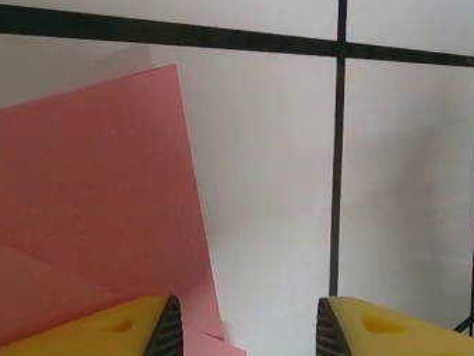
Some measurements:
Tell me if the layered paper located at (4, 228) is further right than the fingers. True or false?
False
